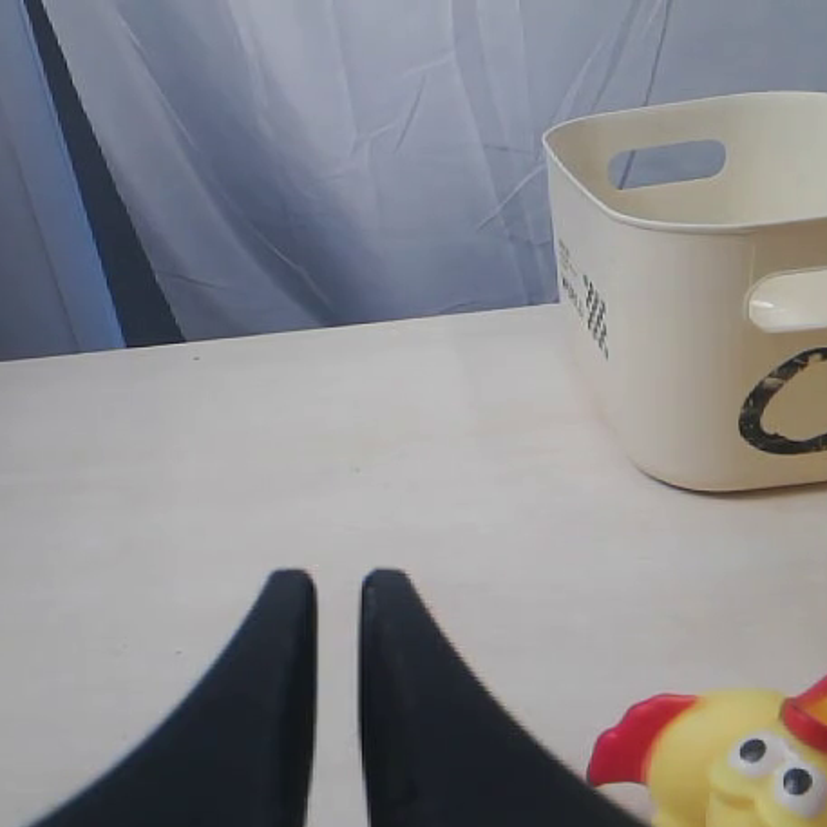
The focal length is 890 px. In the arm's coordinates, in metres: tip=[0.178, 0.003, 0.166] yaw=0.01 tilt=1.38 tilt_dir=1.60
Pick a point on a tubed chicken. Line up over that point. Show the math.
Tubed chicken: pixel (764, 779)
Spot straight below the gripper: below the image
Offset right in the image ≈ 0.097 m
Offset up in the image ≈ 0.062 m
Image right, in the arm's axes = (cos(yaw), sin(yaw)) = (cos(0.01), sin(0.01)) = (1.000, 0.010)
Image up, in the arm's axes = (-sin(yaw), cos(yaw)) = (-0.010, 1.000)
Move = offset right × image right + offset up × image up = 0.097 × (1.000, 0.010) + 0.062 × (-0.010, 1.000) = (0.096, 0.063) m
Target = tip + move = (0.178, 0.003) + (0.096, 0.063) = (0.274, 0.066) m
Length of the move = √(0.096² + 0.063²) = 0.115 m
Lined up before the move (within 0.02 m)? 0.115 ≥ 0.02, so no
